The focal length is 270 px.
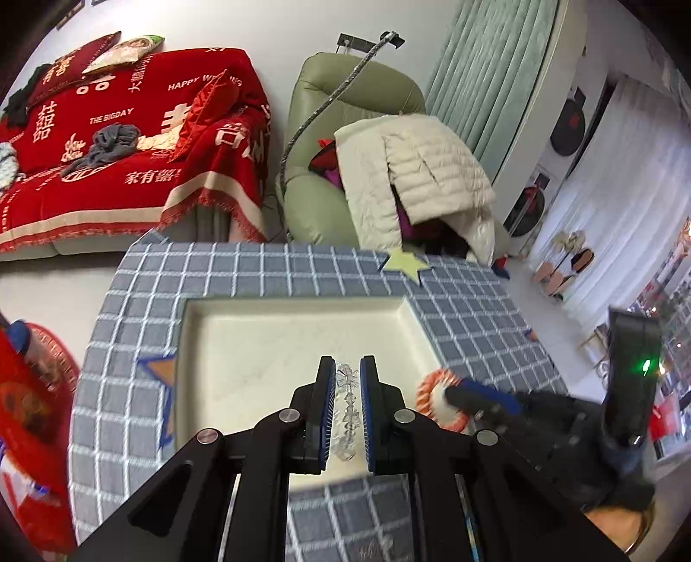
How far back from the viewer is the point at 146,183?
26.01 inches

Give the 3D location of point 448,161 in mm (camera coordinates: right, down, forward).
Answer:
(281, -381, 648)

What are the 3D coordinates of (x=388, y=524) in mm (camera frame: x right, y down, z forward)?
(38, 217, 183)

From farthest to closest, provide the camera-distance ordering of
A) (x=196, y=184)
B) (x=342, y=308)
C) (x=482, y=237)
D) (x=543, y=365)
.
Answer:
(x=482, y=237), (x=196, y=184), (x=543, y=365), (x=342, y=308)

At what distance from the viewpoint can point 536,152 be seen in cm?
104.5

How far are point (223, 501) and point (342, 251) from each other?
0.429 metres

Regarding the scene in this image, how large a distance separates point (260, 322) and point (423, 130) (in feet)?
2.472

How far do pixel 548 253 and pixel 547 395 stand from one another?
243.9 cm

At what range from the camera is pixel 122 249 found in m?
0.782

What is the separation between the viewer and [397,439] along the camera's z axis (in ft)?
0.230

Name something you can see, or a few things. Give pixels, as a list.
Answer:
- clear crystal-bead bracelet (346, 407)
- orange-and-white coiled spiral hair tie (426, 389)

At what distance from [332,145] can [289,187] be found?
0.327 meters

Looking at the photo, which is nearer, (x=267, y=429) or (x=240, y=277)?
(x=267, y=429)

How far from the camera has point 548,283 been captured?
1.857 m

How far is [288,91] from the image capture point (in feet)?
3.797

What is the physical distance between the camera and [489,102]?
94.1cm

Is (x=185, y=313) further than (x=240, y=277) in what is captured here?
No

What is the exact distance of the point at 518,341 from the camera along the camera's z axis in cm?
42.6
